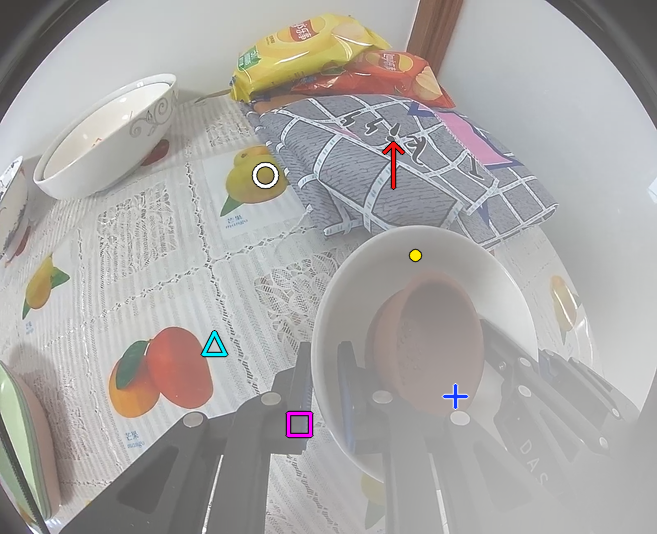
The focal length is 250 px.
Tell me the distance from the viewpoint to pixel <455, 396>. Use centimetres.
10.8cm

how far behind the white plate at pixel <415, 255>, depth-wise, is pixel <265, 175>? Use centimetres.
7.3cm

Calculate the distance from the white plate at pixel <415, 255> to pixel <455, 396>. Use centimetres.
7.6cm

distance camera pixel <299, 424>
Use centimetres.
6.9cm

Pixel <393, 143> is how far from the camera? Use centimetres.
18.3cm

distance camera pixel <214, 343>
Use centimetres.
13.9cm

